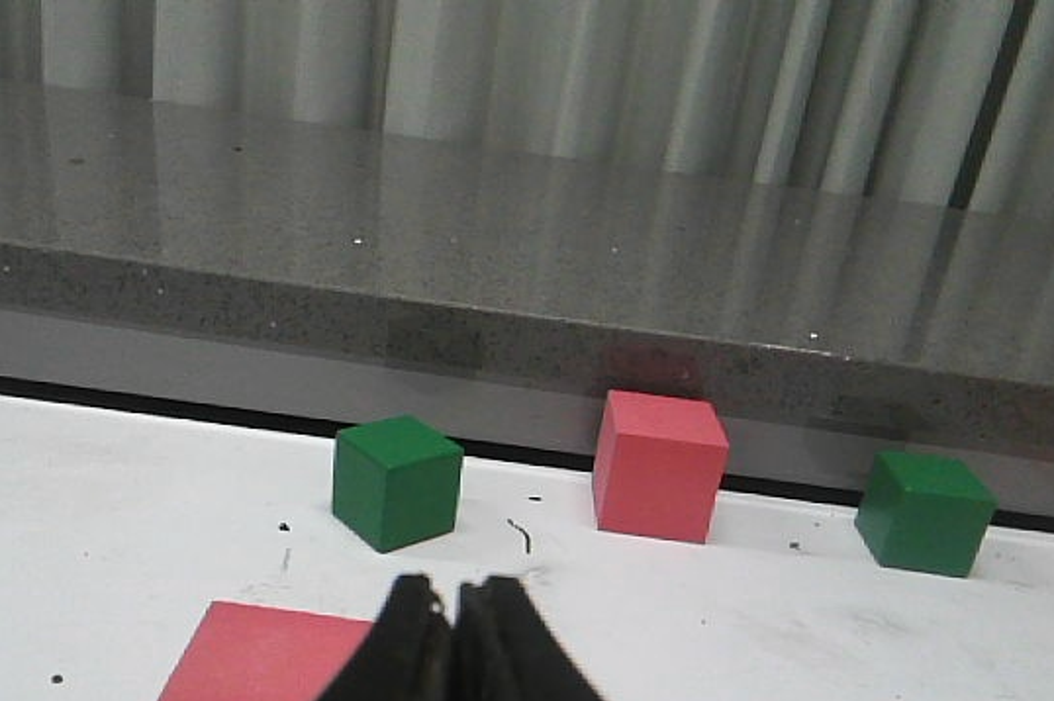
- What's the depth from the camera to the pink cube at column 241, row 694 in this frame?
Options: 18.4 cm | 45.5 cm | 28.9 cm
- 28.9 cm
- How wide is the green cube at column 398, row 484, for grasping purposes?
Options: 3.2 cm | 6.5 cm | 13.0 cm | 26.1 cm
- 6.5 cm
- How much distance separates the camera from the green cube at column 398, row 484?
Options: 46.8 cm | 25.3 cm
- 46.8 cm
